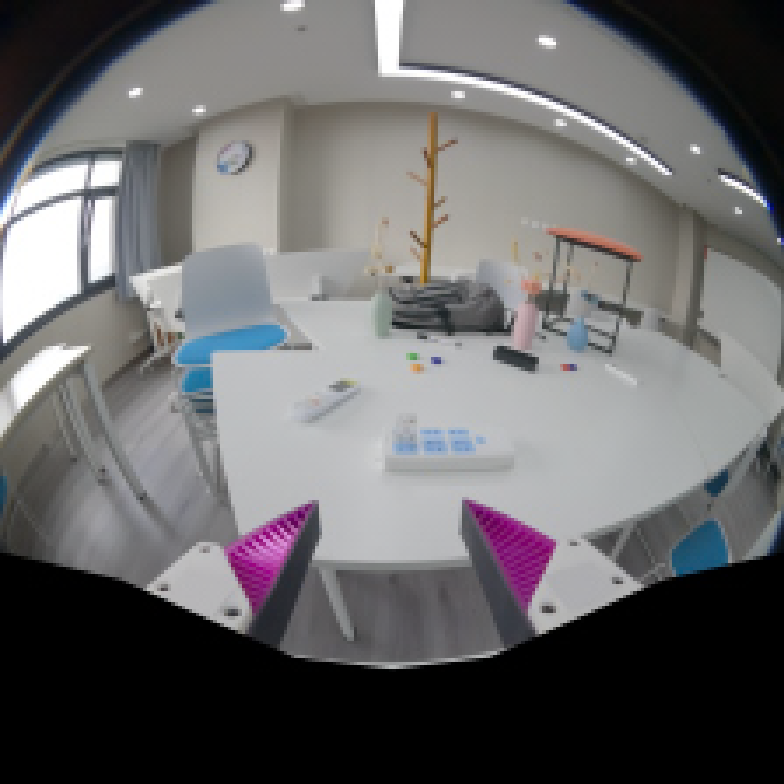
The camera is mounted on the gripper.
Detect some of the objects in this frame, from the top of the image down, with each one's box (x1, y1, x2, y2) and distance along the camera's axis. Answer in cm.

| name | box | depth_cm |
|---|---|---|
| wooden coat rack | [406, 112, 458, 284] | 136.4 |
| round wall clock | [217, 140, 252, 175] | 184.0 |
| blue and gray chair | [172, 245, 287, 497] | 115.1 |
| gray backpack | [388, 280, 508, 336] | 103.0 |
| green vase | [371, 290, 392, 336] | 93.7 |
| pink vase | [511, 301, 539, 350] | 94.3 |
| blue vase | [567, 318, 588, 354] | 99.3 |
| white remote control | [290, 378, 360, 424] | 63.1 |
| white power strip | [385, 416, 514, 472] | 46.7 |

